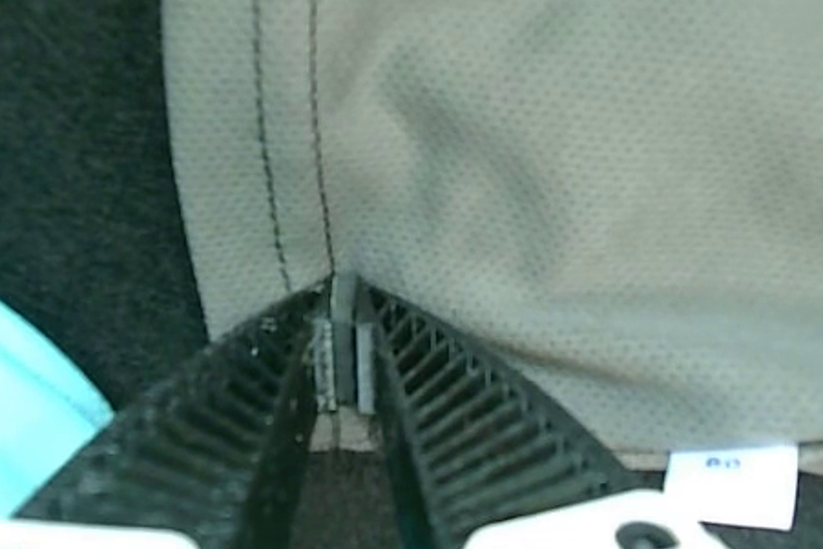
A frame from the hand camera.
Query: Could you tell me the width of the small white tag at pixel column 730, row 480? Reply in plain English.
Result: A grasp on the small white tag at pixel column 730, row 480 requires a jaw opening of about 0.014 m.
Query: What depth would a depth sensor at the camera report for the small white tag at pixel column 730, row 480? Reply in plain English.
Result: Along the camera's viewing axis, the small white tag at pixel column 730, row 480 is 0.153 m out.
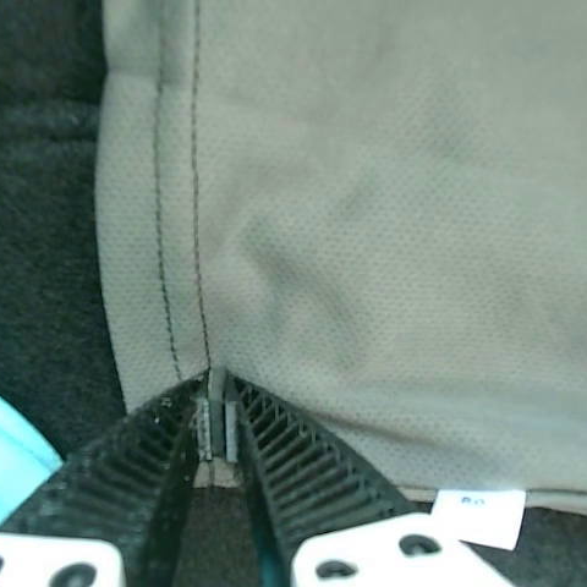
Query: Could you tell me the width of the white label at pixel column 476, row 515? Reply in plain English.
Result: A grasp on the white label at pixel column 476, row 515 requires a jaw opening of about 0.014 m.
Query: What depth would a depth sensor at the camera report for the grey shirt at pixel column 400, row 220? Reply in plain English.
Result: Along the camera's viewing axis, the grey shirt at pixel column 400, row 220 is 0.143 m out.
